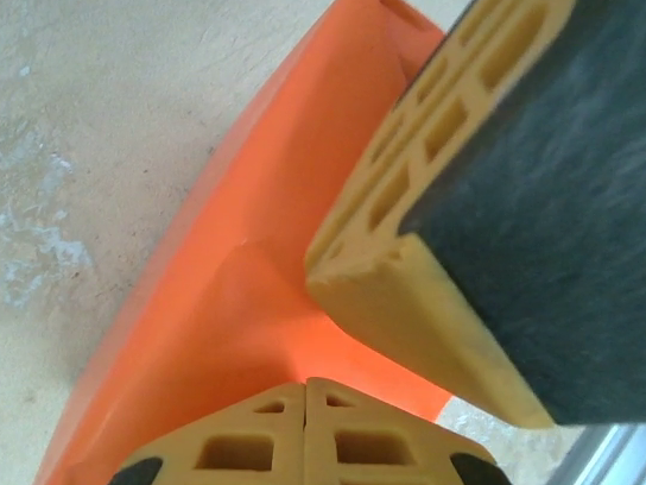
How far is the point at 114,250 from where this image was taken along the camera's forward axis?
8.79 inches

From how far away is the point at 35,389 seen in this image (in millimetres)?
209

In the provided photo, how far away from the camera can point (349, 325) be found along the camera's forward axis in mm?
80

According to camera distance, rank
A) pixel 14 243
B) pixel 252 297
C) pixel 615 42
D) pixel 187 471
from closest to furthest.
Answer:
pixel 615 42 → pixel 187 471 → pixel 252 297 → pixel 14 243

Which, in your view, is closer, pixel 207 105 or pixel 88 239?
pixel 88 239

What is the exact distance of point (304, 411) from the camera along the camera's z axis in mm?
78

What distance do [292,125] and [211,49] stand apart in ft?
0.586

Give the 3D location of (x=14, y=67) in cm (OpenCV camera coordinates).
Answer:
(-14.8, -8.4, 21.1)

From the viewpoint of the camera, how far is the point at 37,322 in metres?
0.210

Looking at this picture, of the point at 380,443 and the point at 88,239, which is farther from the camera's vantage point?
the point at 88,239

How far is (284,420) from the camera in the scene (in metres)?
0.075

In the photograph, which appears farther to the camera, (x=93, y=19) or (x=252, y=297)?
(x=93, y=19)

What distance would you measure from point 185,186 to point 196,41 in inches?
3.10

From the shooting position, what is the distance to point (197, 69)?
0.241 metres

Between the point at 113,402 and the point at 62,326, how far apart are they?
154 millimetres

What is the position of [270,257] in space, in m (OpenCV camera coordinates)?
(-0.010, 0.003, 0.090)

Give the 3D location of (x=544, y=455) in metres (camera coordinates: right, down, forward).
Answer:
(0.144, 0.139, 0.310)

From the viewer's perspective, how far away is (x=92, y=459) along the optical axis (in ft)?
0.277

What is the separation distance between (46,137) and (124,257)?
68 mm

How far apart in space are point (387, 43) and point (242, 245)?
5.8 centimetres

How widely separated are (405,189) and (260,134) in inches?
1.69

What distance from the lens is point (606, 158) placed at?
4.2 centimetres

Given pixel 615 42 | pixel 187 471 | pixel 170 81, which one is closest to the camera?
pixel 615 42
